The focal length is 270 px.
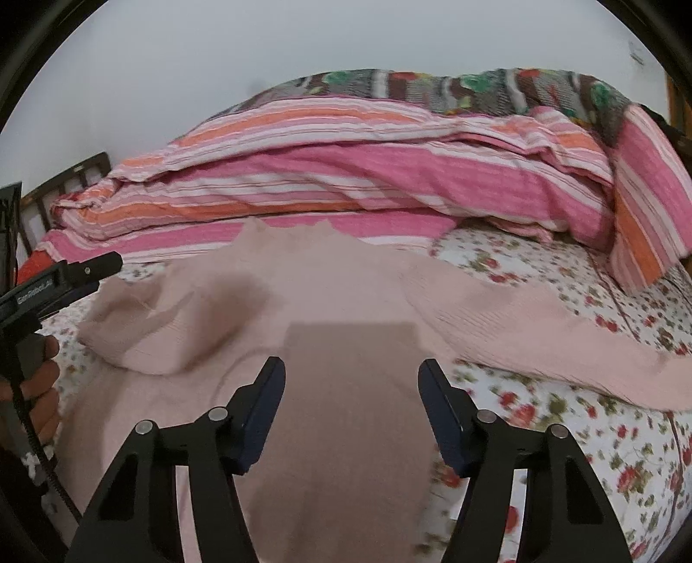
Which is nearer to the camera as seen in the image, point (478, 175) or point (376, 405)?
point (376, 405)

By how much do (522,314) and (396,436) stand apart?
0.149 m

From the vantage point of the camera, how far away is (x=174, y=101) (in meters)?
0.543

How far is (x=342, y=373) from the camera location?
18.6cm

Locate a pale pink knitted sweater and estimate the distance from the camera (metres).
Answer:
(329, 303), 0.255 metres

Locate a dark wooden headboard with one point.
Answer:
[65, 182]

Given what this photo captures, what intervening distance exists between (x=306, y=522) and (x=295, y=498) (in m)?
0.016

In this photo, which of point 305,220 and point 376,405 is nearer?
point 376,405

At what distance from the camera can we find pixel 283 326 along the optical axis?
23.4 centimetres

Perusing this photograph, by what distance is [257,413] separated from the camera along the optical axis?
8.0 centimetres

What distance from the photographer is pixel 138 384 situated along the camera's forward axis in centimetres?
17.6

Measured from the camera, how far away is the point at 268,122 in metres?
0.356

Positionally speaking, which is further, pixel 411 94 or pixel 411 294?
pixel 411 94

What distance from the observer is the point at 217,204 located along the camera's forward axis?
411mm

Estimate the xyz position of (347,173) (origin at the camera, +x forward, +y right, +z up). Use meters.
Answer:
(0.354, -0.006, 0.174)

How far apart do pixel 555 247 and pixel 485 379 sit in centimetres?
32.0

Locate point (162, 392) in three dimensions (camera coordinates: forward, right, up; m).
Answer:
(0.171, -0.157, -0.081)

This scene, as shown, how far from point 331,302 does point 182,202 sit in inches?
15.32

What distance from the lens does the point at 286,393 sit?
173 mm

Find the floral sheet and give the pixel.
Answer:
[584,433]
